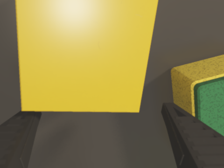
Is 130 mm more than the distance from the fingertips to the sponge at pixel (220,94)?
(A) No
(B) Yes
(B) Yes
